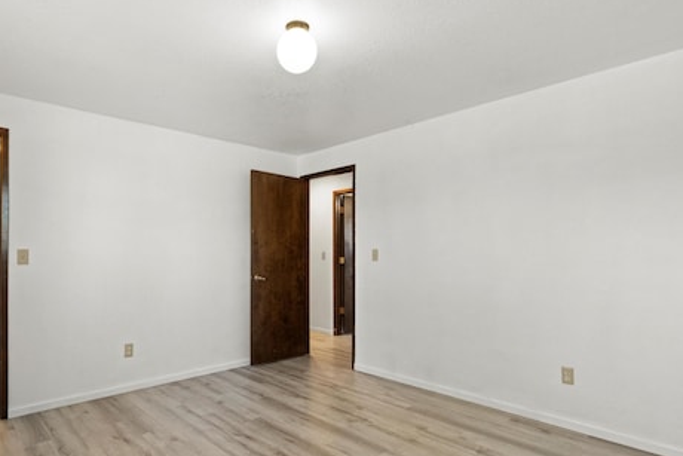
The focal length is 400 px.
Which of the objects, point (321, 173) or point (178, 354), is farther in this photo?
point (321, 173)

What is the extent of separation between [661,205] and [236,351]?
3743 millimetres

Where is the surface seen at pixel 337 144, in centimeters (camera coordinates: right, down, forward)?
(-7, -90, 461)

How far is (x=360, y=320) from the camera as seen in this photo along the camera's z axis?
424 cm

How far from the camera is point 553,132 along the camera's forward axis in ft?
10.4

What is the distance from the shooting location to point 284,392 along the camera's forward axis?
3.42 meters

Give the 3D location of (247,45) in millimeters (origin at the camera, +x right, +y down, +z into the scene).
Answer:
(-563, -1048, 2397)

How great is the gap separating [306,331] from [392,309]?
1.36 meters

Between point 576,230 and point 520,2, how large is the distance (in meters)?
1.59

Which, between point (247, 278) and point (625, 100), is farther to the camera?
point (247, 278)

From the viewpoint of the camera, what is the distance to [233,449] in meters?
2.36

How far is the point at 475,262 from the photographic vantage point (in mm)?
3471

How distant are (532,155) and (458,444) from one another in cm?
214

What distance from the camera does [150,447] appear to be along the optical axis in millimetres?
2325

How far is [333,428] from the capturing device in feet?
8.96

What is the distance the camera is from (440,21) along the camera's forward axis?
2.29 metres

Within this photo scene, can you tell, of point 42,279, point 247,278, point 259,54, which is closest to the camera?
point 259,54

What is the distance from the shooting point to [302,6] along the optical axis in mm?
2081

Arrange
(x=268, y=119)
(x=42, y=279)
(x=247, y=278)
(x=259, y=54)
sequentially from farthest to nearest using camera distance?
(x=247, y=278) → (x=268, y=119) → (x=42, y=279) → (x=259, y=54)

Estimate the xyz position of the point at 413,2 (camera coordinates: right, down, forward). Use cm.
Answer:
(33, -108, 211)

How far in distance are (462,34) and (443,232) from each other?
1693 millimetres

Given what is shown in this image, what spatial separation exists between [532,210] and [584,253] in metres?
0.46

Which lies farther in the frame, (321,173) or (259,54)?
(321,173)
